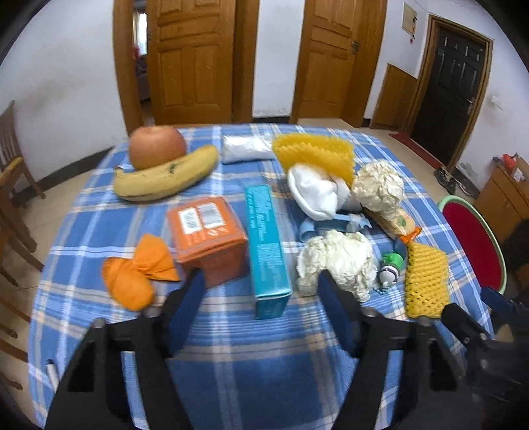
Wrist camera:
Taking depth into account, the banana near (160,181) and the long teal box near (270,281) are 15.3 centimetres apart.
The object referred to as the orange box near (210,239) is roughly 6.3 centimetres long.
